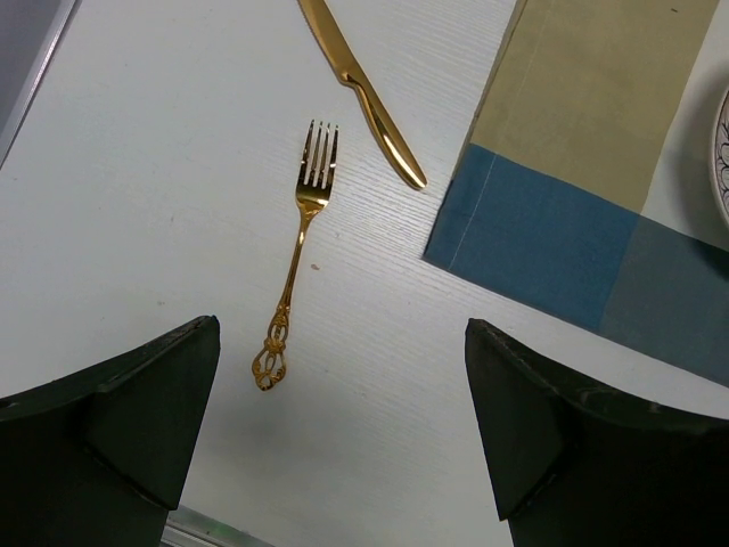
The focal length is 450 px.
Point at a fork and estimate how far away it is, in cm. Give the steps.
Position in the image: (312, 187)
Edge pixels: (265, 390), (328, 125)
Apparent size = sqrt((328 - 265)^2 + (390 - 125)^2) = 272 px
Physical size: about 20.9 cm
Distance from the camera = focal length * physical size / apparent size = 450 * 20.9 / 272 = 34.6 cm
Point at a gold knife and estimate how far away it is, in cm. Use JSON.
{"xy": [322, 23], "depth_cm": 34.3}
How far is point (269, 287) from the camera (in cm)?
34.3
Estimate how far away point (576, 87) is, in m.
0.349
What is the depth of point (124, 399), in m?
0.091
